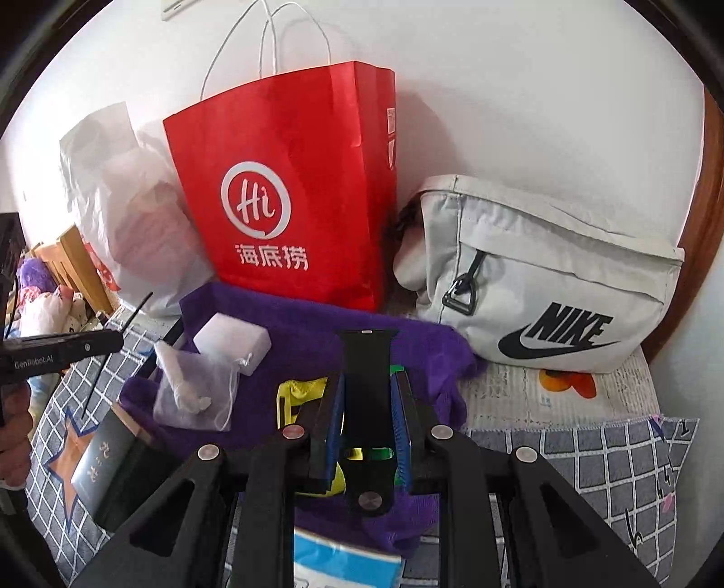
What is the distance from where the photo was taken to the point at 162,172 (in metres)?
0.308

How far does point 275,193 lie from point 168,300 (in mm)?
241

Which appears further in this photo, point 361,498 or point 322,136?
point 322,136

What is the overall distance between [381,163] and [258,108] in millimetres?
126

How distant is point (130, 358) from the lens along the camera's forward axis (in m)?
0.298

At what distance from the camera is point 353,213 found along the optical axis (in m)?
0.234

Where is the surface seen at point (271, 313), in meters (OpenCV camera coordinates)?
(-0.116, 0.007, 0.322)

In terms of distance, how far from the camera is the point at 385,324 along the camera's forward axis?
0.288 metres

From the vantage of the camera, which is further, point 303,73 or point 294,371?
point 294,371

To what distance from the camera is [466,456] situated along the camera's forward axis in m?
0.064

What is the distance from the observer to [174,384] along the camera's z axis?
0.225 metres

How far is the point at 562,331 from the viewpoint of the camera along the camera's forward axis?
220 millimetres

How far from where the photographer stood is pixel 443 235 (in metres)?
0.243

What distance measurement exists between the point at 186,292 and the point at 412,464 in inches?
15.40

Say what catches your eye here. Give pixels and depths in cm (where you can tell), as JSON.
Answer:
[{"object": "white box", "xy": [233, 339], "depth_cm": 27.8}, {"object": "blue-white packet", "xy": [343, 565]}, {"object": "grey Nike bag", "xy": [543, 281], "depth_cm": 20.9}, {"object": "dark box", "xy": [108, 457]}]

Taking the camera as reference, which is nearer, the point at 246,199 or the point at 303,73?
the point at 303,73

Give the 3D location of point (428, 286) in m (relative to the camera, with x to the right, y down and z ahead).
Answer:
(0.062, -0.022, 0.280)

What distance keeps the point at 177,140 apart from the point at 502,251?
347mm
